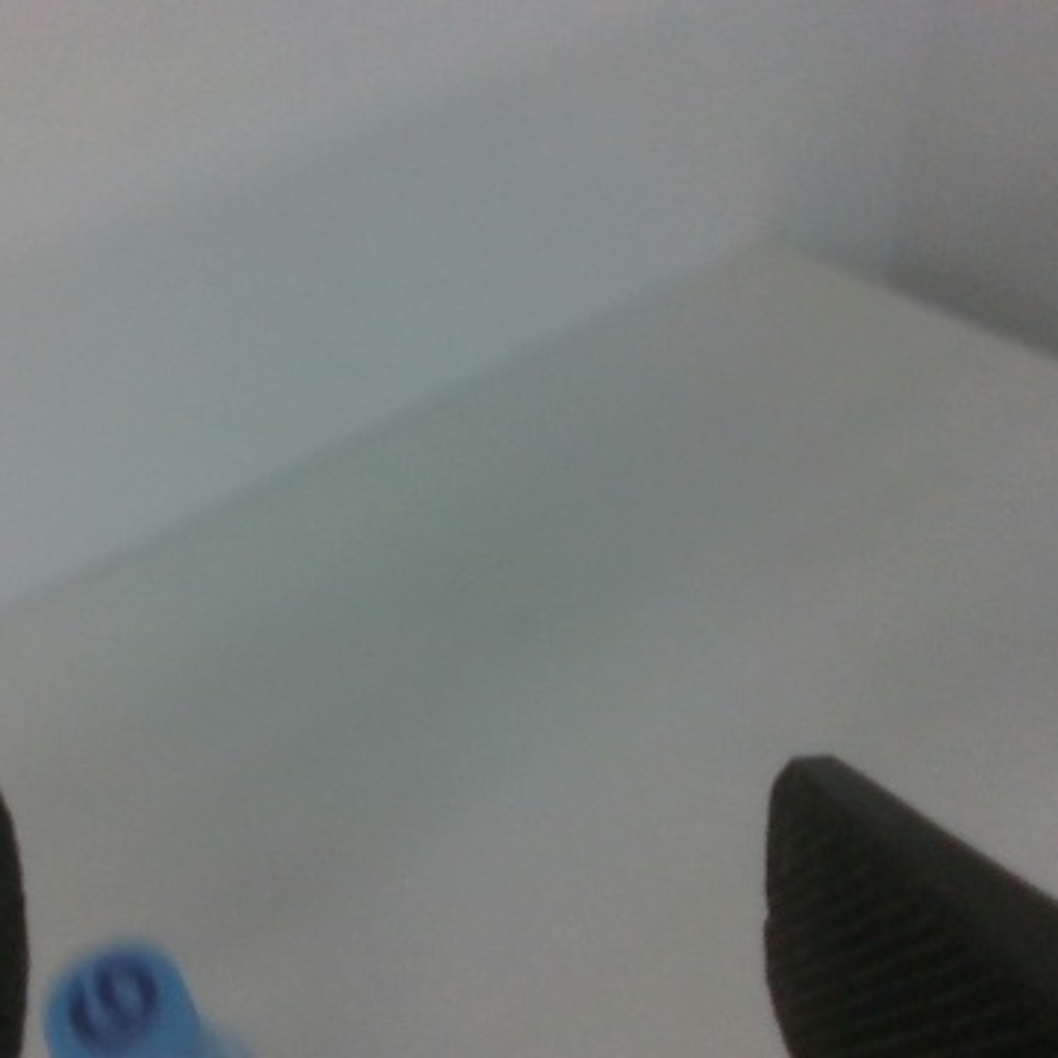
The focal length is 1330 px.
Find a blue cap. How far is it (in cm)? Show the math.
Location: (121, 1015)
Edge pixels: (51, 1000), (189, 1000)
Size in pixels = 189 - 51 = 138 px
Actual size: about 2.9 cm
Depth = focal length * actual size / size in pixels = 1330 * 2.9 / 138 = 27.9 cm
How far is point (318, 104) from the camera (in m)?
0.620
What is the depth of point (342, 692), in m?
0.603
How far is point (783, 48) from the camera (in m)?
0.799
